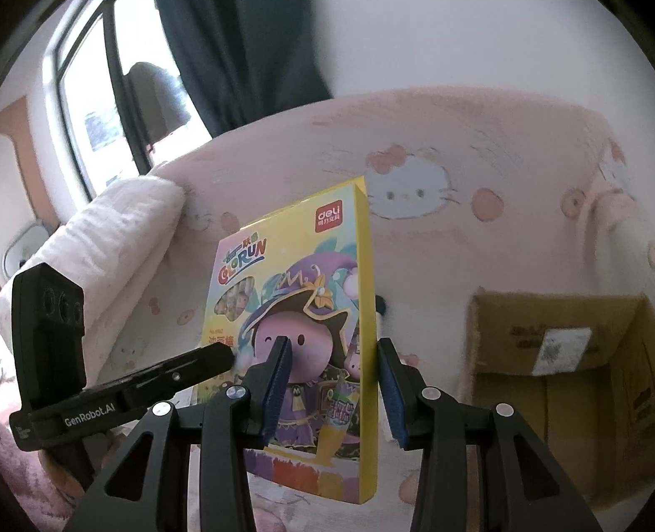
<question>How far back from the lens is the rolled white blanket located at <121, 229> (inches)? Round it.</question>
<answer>19</answer>
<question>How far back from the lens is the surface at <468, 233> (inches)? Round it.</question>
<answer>18</answer>
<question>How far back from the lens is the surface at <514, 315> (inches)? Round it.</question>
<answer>9</answer>
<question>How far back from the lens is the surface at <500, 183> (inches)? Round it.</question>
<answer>16</answer>
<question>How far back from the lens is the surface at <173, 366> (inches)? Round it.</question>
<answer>4</answer>
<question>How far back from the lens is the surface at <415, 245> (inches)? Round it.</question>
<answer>20</answer>
